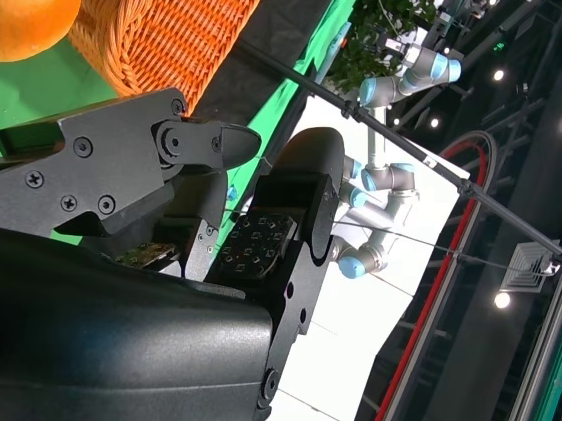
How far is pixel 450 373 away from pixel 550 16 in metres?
4.001

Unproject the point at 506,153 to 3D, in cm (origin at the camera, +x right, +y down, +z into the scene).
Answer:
(237.3, -60.0, 407.7)

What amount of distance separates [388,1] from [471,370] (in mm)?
3579

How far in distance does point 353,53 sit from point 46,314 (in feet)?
14.415

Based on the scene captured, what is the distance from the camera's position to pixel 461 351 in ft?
11.134

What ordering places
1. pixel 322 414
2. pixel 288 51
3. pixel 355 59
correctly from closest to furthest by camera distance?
pixel 288 51 < pixel 322 414 < pixel 355 59

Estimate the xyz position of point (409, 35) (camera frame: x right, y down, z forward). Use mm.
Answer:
(1370, -1868, 4156)

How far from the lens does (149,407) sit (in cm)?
7.4

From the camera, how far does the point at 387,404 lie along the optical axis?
151.17 inches

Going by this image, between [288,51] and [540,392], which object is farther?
[540,392]

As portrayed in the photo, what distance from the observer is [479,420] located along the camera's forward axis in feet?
9.393

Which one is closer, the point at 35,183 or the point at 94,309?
the point at 94,309

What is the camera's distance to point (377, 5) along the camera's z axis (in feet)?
13.074

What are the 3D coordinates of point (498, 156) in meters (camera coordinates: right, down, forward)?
(2.348, -0.583, 4.184)

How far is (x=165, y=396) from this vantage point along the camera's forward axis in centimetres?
7.7

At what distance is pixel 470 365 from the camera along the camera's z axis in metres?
3.211

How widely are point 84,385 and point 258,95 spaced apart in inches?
35.86

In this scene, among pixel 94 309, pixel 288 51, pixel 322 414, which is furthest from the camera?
pixel 322 414

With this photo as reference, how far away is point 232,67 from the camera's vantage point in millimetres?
920

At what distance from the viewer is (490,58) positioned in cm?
523.8

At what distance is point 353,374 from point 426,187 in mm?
1023

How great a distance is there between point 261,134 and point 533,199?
3287mm

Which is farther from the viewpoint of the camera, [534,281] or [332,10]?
[534,281]
